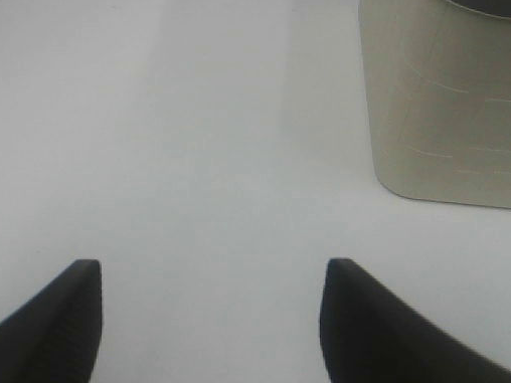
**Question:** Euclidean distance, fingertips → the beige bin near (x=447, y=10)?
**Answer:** 260mm

